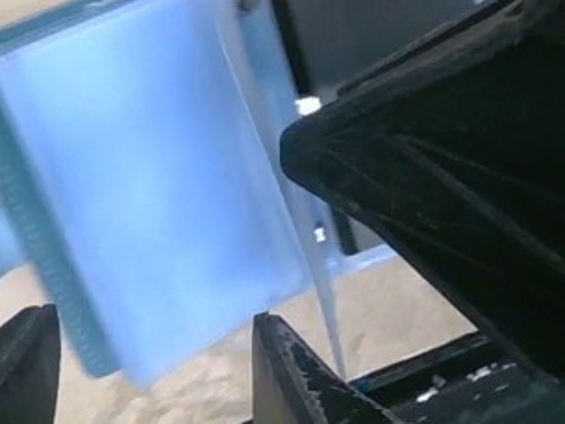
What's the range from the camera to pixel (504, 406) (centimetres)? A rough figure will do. 28
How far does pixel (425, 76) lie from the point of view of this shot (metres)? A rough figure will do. 0.14
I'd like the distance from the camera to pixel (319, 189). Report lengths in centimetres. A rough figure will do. 17
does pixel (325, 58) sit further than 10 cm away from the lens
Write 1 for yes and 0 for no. 1
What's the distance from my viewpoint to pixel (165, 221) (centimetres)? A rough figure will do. 22
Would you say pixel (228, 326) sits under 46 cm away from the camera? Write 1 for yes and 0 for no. 1
